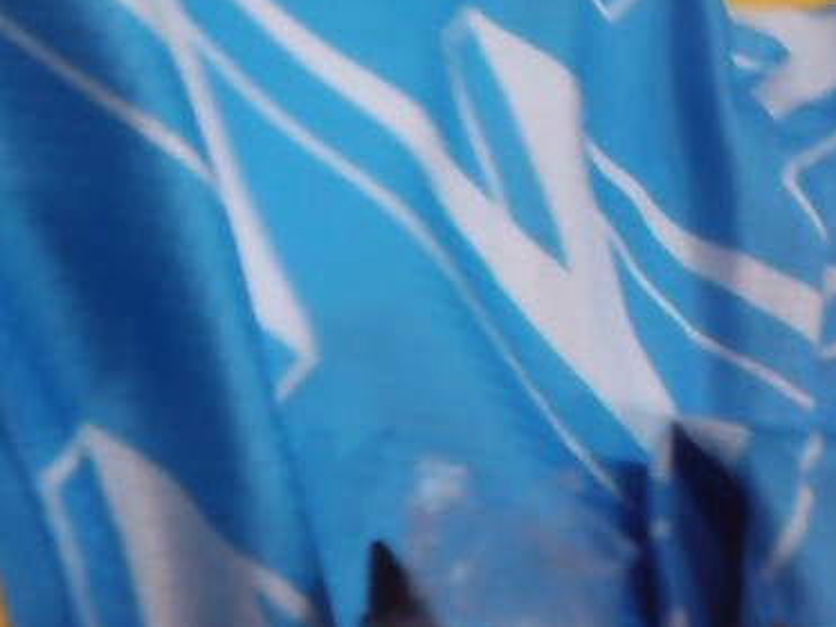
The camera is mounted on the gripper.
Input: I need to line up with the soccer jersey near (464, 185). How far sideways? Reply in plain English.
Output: The TCP must translate sideways to align with the soccer jersey near (464, 185), by 40 millimetres to the right.
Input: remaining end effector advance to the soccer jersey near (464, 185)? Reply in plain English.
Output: The approach-axis offset between the TCP and the soccer jersey near (464, 185) is 79 millimetres.
